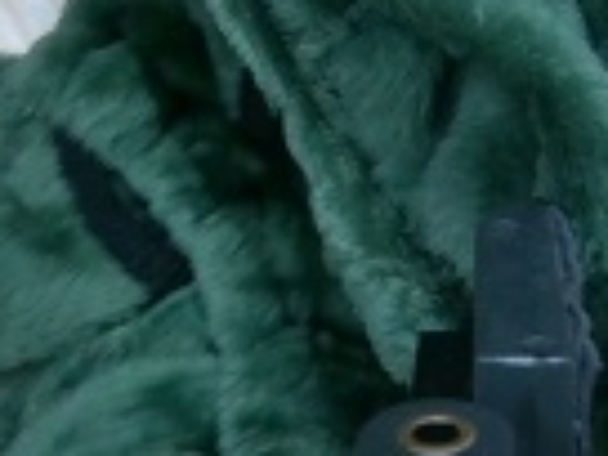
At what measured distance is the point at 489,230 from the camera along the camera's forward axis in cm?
9.2

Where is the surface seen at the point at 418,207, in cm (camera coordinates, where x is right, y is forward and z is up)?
(1.3, 10.7, 0.2)

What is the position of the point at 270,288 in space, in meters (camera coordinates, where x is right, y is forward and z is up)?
(-0.005, 0.176, -0.011)

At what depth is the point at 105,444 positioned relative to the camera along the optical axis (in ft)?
0.549

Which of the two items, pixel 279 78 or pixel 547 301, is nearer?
pixel 547 301

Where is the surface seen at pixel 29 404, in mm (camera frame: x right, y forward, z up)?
(-45, 177, -30)

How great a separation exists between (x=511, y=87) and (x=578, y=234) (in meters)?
0.016

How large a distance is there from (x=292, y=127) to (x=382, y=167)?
0.011 meters

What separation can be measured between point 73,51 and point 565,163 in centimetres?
12.6

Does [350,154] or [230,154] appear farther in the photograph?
[230,154]

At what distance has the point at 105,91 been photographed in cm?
19.1

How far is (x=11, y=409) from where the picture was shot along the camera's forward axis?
178 mm

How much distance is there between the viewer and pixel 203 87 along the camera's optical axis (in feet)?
0.634

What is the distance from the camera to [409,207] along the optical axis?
10.8 cm

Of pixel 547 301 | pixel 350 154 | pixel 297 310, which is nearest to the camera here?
pixel 547 301

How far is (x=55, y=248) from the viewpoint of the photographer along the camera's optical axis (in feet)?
0.589

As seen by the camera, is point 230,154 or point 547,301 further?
point 230,154

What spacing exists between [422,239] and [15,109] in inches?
4.34

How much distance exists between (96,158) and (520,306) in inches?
4.83

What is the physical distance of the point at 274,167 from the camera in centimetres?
18.7

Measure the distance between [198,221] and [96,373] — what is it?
31 mm

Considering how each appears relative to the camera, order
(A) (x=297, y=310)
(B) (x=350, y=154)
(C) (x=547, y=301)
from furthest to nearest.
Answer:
(A) (x=297, y=310)
(B) (x=350, y=154)
(C) (x=547, y=301)

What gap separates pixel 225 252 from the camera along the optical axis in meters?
0.178
